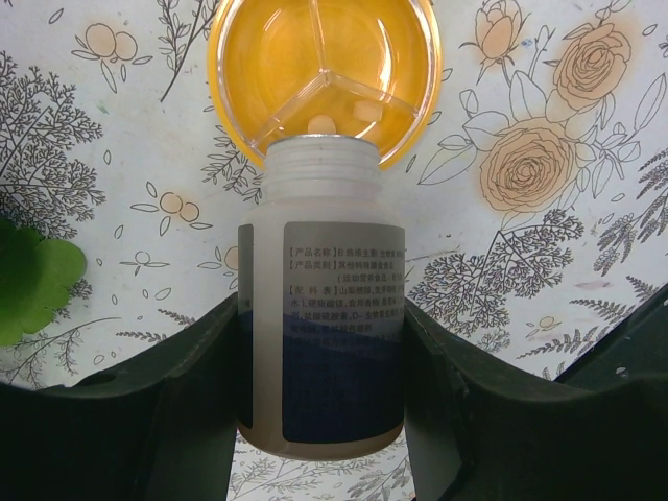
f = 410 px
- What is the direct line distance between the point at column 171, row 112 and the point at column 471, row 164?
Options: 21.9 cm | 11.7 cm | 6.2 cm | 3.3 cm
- 11.7 cm
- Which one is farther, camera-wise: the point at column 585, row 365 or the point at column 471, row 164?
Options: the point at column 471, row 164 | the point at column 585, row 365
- the point at column 585, row 365
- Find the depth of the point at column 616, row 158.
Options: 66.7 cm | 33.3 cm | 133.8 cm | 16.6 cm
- 16.6 cm
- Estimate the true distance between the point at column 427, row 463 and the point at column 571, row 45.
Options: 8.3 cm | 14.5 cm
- 14.5 cm
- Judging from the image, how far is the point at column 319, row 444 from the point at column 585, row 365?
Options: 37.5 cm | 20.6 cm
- 20.6 cm
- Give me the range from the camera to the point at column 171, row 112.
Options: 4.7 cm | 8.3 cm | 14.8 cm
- 14.8 cm
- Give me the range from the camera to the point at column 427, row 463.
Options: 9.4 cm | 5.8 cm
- 9.4 cm
